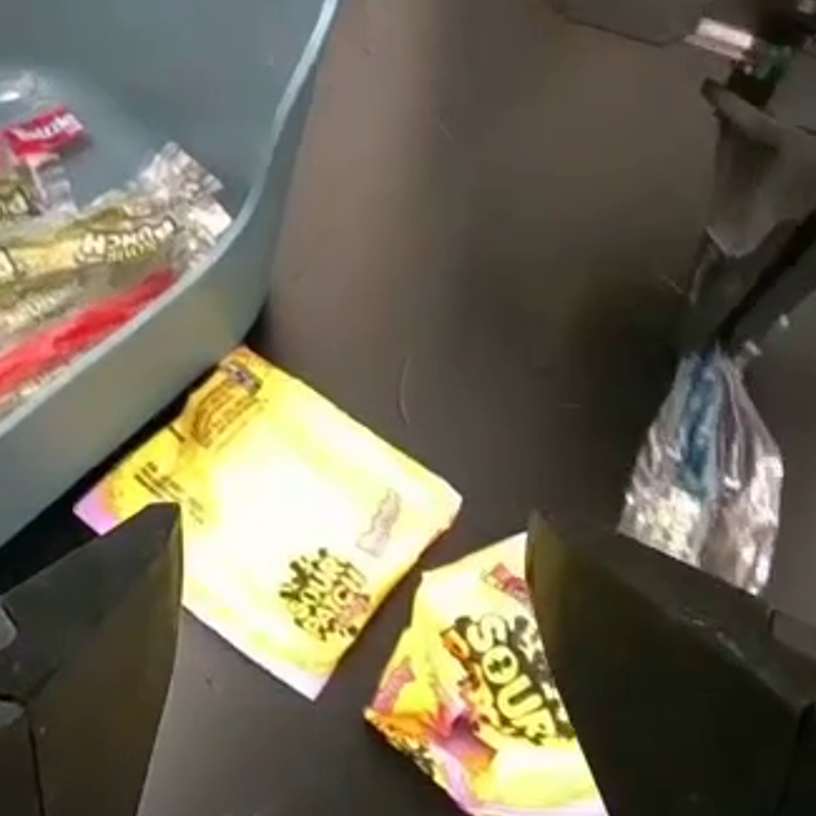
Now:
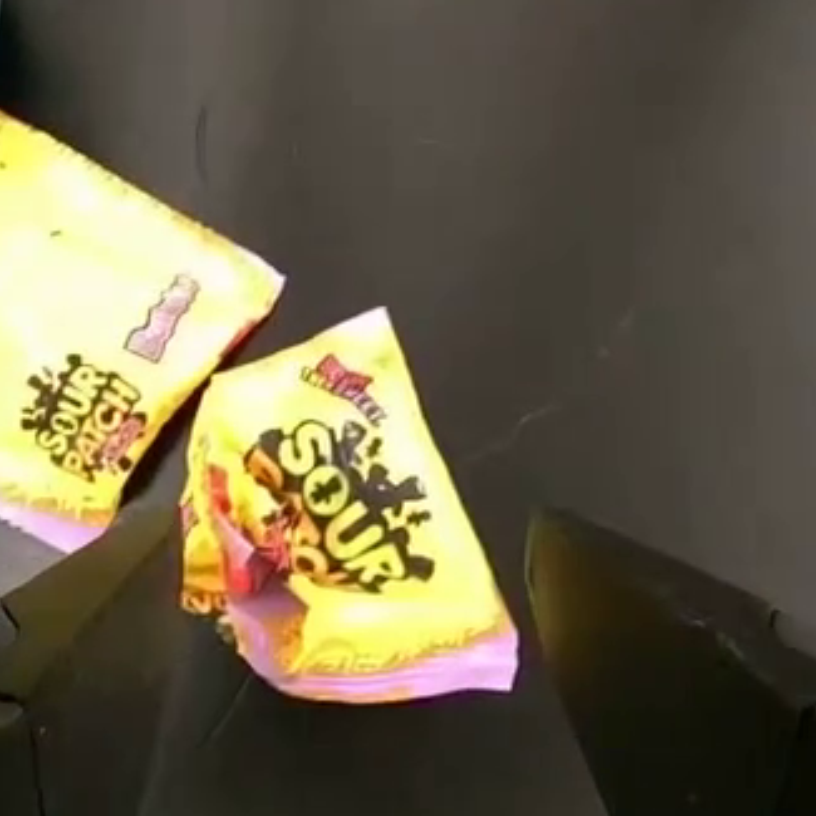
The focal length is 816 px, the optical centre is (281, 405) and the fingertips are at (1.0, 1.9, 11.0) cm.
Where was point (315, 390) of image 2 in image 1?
[491, 589]
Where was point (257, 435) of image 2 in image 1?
[452, 620]
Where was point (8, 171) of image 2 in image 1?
[271, 406]
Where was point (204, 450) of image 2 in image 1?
[412, 627]
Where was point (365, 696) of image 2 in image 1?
out of view
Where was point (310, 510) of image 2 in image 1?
[487, 679]
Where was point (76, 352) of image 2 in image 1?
[324, 546]
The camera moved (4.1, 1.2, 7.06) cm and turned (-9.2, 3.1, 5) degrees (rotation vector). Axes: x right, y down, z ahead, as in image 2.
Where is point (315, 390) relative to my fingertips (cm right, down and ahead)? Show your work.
Same point in image 1: (491, 589)
Lens distortion: small
Without the rotation = (491, 589) rotated by (9.2, -3.1, -5) degrees = (450, 437)
Shift in x = 450 - 315 = 135 px
Pixels from centre = 450 - 281 = 169 px
Depth = (focal length * move right - pixels from centre * move ahead) / shift = (816 * 4.1 - 169 * 7.06) / 135 = (3345.6 - 1193.14) / 135 = 2152.46 / 135 = 15.9 cm
Right of the camera = (x - centre x) * depth / focal length = (315 - 281) * 15.9 / 816 = 0.7 cm
Down from the camera = (y - centre y) * depth / focal length = (390 - 405) * 15.9 / 816 = -0.3 cm
From the fingertips = (right, down, depth) - fingertips = (0.7, -0.3, 15.9) - (1.0, 1.9, 11.0) = (-0.3, -2.2, 4.9) cm
Between the fingers? no
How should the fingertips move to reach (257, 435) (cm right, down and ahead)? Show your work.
Same point in image 1: (452, 620)
Lens distortion: small
Without the rotation = (452, 620) rotated by (9.2, -3.1, -5) degrees = (414, 470)
Shift in x = 414 - 257 = 157 px
Pixels from centre = 414 - 281 = 133 px
Depth = (focal length * move right - pixels from centre * move ahead) / shift = (816 * 4.1 - 133 * 7.06) / 157 = (3345.6 - 938.98) / 157 = 2406.62 / 157 = 15.3 cm
Right of the camera = (x - centre x) * depth / focal length = (257 - 281) * 15.3 / 816 = -0.5 cm
Down from the camera = (y - centre y) * depth / focal length = (435 - 405) * 15.3 / 816 = 0.6 cm
From the fingertips = (right, down, depth) - fingertips = (-0.5, 0.6, 15.3) - (1.0, 1.9, 11.0) = (-1.5, -1.3, 4.3) cm
Between the fingers? no
